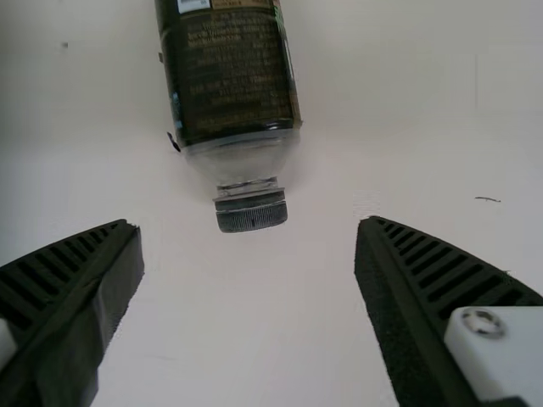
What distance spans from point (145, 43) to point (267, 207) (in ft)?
0.435

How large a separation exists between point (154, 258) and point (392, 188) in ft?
0.564

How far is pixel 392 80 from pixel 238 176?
14.1 centimetres

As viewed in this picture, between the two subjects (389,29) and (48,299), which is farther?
(389,29)

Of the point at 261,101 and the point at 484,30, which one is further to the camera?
the point at 484,30

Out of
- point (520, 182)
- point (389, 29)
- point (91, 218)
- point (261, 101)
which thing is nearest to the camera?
point (261, 101)

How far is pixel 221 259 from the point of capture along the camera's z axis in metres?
0.222

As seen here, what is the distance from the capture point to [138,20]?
207 mm

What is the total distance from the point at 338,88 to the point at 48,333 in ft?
0.705

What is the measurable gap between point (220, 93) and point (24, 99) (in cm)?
13.2

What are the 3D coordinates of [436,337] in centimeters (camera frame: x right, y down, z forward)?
(3.4, 2.9, 6.8)

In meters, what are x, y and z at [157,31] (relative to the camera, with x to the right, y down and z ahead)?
(-0.073, -0.106, 0.209)

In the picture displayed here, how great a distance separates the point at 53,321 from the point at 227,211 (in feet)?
0.366

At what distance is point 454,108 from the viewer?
0.808 feet

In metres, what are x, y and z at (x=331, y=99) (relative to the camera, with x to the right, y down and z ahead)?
(0.042, -0.069, 0.230)

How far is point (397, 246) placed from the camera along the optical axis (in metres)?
0.099

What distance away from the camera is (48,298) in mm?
77

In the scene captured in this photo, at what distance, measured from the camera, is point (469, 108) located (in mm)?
248

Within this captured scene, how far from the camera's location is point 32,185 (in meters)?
0.201

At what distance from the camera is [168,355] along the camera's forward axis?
8.59 inches

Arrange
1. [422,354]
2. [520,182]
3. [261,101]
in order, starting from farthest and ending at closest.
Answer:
[520,182] > [261,101] > [422,354]

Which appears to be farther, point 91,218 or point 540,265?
point 540,265

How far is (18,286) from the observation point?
8.0 cm
